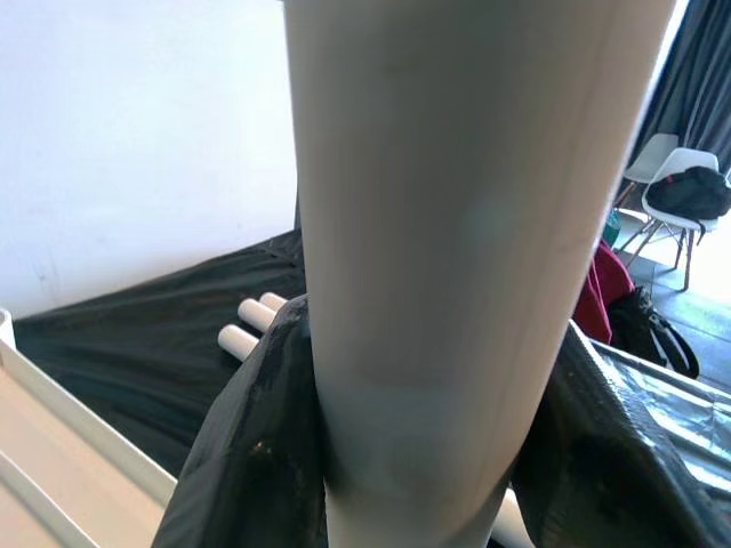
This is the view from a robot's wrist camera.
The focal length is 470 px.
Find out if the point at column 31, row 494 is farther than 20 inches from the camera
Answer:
nope
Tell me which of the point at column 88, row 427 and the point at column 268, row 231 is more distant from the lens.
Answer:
the point at column 268, row 231
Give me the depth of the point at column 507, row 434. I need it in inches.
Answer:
approximately 2.5 inches
